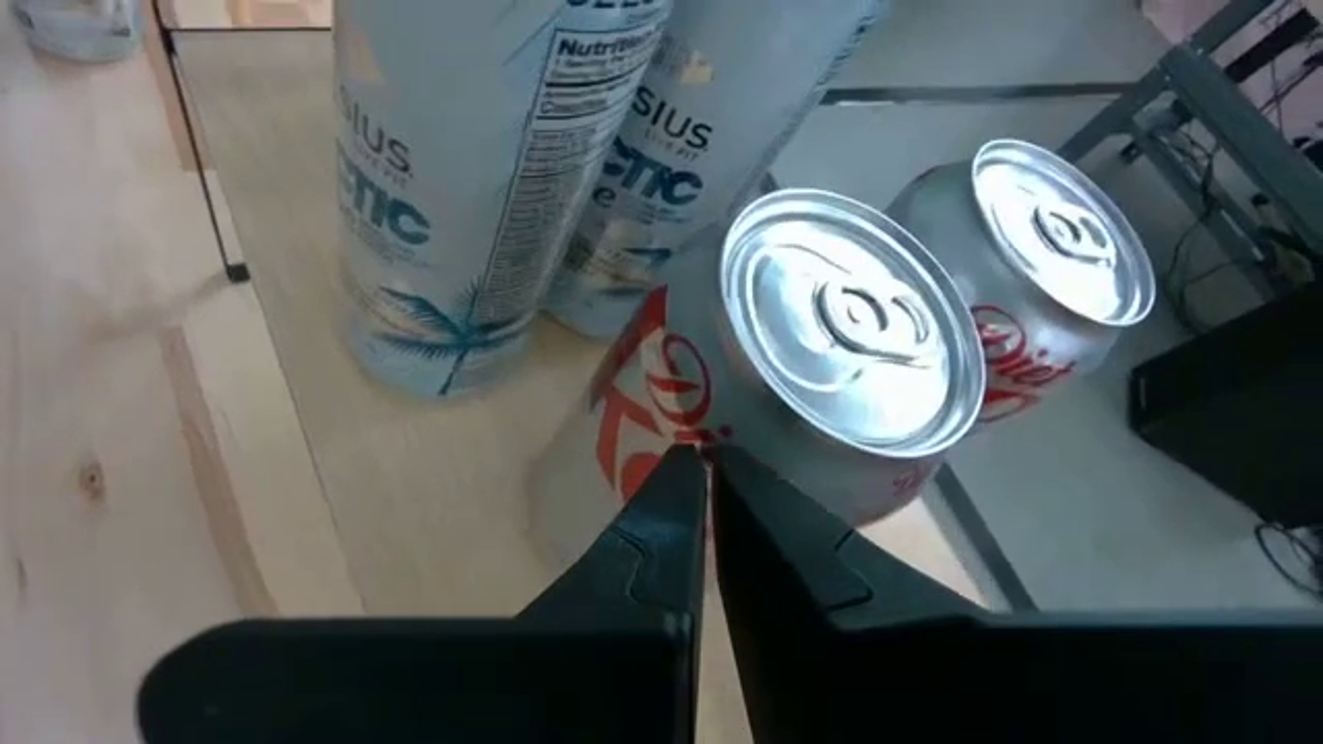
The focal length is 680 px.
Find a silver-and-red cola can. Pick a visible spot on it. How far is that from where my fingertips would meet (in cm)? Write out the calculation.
Where the fingertips would meet: at (722, 481), depth ≈ 10.9 cm
Silver-and-red cola can: at (1030, 238), depth ≈ 15.3 cm
Ahead = object depth - fingertip depth = 15.3 - 10.9 = 4.4 cm
Right of the fingertips ≈ 7.5 cm
Down from the fingertips ≈ -4.8 cm
Total distance = sqrt(ahead^2 + right^2 + down^2) = sqrt(4.4^2 + 7.5^2 + (-4.8)^2) = 9.9 cm
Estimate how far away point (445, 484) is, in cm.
19.8
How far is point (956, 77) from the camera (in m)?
2.531
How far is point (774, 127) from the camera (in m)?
0.159
